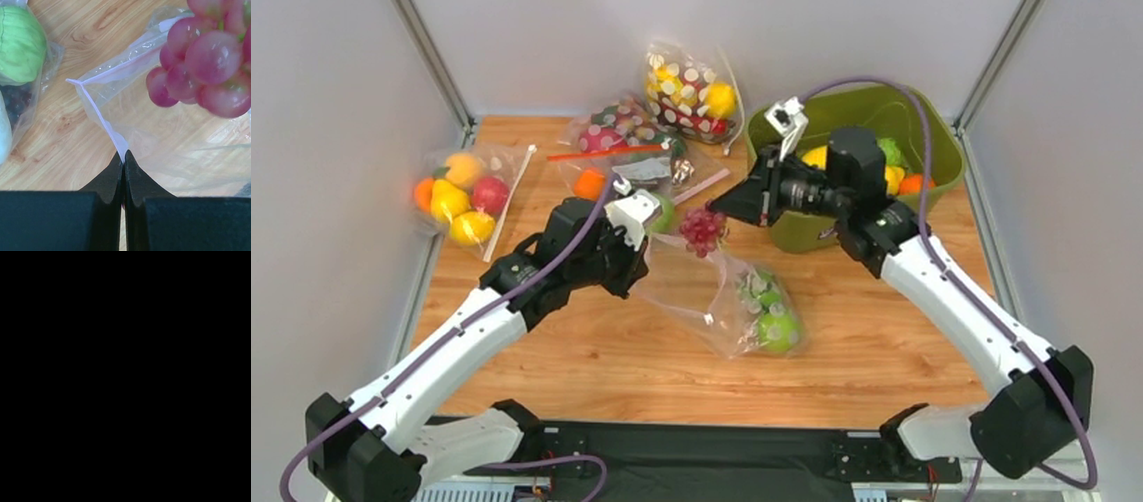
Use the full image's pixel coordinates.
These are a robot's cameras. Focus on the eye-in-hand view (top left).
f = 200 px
### Which is at a greater distance from the camera, pixel <113, 175> or pixel <122, 14>?
Pixel <122, 14> sits farther back.

### what depth is pixel <33, 176> at
Somewhere near 315 millimetres.

### From this vantage point, how far off is pixel <63, 122>?
Maybe 322 millimetres.

